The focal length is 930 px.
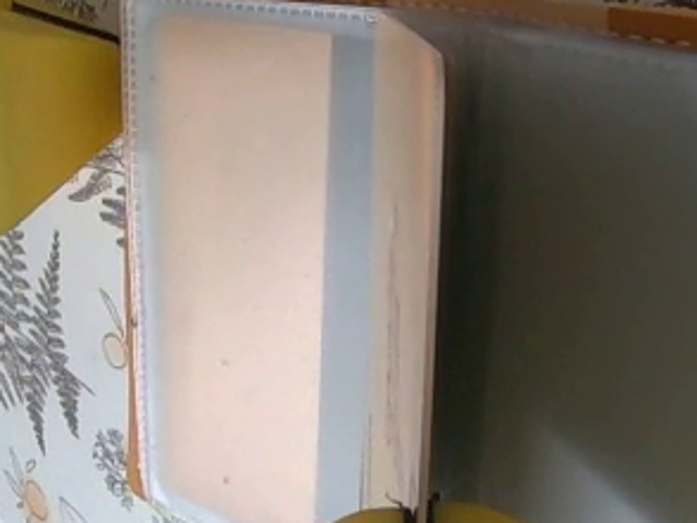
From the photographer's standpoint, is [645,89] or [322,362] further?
[322,362]

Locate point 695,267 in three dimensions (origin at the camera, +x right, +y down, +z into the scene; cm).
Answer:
(3.6, 0.1, 9.6)

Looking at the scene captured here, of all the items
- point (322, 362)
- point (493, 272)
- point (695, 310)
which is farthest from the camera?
point (322, 362)

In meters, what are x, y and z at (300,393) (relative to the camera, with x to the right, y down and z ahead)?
(-0.007, 0.020, 0.145)

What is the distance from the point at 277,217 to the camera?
0.461 ft

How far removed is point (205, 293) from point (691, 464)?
8.3 centimetres

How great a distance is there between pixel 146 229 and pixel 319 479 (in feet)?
0.169

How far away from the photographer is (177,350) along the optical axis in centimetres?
16.2

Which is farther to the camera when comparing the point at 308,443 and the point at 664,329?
the point at 308,443

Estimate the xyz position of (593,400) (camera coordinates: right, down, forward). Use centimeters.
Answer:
(2.9, 1.6, 10.8)

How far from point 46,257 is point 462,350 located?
0.417 feet

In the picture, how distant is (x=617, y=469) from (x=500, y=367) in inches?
0.75

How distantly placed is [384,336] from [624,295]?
36 millimetres

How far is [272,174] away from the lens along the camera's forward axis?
0.458 ft

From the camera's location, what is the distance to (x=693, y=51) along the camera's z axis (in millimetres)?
95

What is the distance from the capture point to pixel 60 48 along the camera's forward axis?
0.150 metres

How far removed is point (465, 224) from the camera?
12.0cm

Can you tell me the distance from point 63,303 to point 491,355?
12.8cm

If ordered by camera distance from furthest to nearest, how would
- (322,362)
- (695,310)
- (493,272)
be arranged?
(322,362)
(493,272)
(695,310)

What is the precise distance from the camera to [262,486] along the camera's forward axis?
155mm

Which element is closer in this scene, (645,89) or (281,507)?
(645,89)

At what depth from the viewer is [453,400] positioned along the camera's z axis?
0.126m

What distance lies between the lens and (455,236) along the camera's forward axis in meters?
0.121
